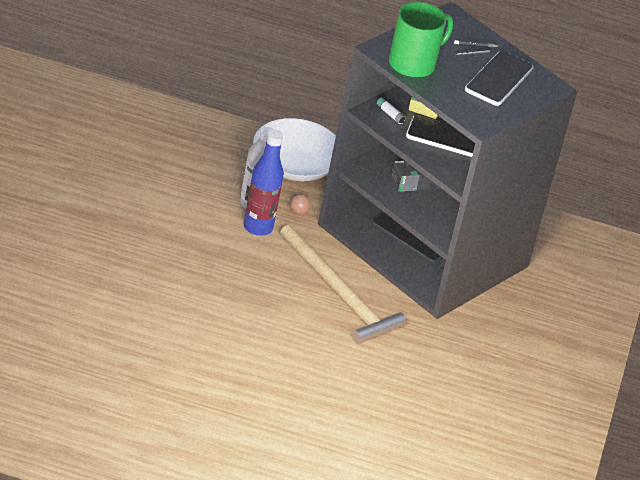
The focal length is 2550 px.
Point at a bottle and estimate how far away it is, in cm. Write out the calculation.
Location: (265, 188)
Edges: (251, 179), (281, 185)
Size in the image = √((281 − 251)² + (185 − 179)²) = 31 px
Actual size ≈ 6.0 cm
Depth = focal length × actual size / size in the image = 2550 × 6.0 / 31 = 493.5 cm
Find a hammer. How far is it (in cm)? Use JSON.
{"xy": [344, 292], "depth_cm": 485.9}
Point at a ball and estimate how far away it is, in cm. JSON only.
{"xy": [300, 204], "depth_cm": 501.8}
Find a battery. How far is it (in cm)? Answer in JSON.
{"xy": [391, 110], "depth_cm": 482.8}
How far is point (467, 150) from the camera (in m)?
4.785
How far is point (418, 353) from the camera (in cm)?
479.6
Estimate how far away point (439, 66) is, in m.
4.743
